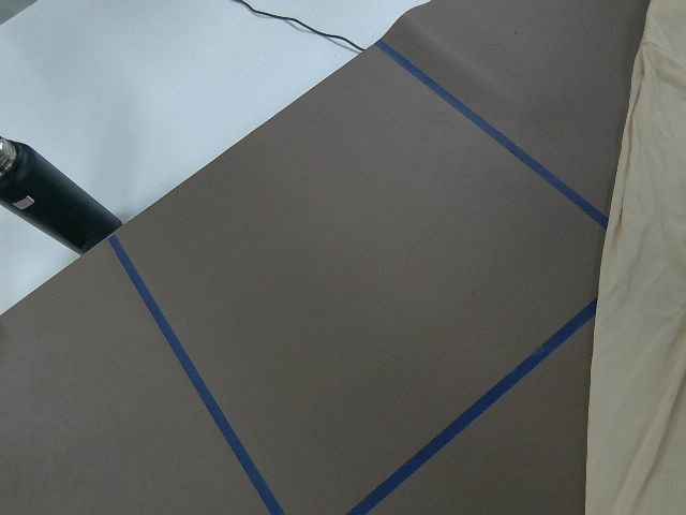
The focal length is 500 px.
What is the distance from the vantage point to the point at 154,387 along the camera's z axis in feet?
1.61

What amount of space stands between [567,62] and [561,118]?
0.08 metres

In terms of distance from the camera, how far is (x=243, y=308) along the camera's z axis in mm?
510

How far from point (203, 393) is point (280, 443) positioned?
92mm

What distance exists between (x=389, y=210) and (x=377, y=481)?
0.856 feet

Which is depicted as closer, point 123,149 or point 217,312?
point 217,312

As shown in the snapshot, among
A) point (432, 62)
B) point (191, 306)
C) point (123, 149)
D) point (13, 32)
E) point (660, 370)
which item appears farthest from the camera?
point (13, 32)

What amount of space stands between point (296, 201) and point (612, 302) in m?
0.33

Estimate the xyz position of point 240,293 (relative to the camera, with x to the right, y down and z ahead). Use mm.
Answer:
(-107, 34, 517)

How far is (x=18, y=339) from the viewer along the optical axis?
54.2 centimetres

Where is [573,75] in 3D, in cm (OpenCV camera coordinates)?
(25.6, -20.5, 55.2)

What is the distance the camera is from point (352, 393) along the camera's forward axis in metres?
0.46

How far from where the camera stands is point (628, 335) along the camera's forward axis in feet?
1.42

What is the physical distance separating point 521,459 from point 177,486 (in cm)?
30.1

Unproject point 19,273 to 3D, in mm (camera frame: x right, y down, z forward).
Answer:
(-455, 18, 699)

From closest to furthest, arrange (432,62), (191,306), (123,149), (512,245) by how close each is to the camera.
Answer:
(512,245) → (191,306) → (432,62) → (123,149)

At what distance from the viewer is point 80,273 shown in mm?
562

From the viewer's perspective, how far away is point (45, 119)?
83.0cm

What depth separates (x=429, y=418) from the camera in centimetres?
43.5

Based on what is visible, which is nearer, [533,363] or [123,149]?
[533,363]

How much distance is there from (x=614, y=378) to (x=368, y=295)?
0.23 metres

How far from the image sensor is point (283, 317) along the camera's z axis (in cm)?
49.8

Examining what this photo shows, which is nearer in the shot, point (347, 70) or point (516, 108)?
point (516, 108)
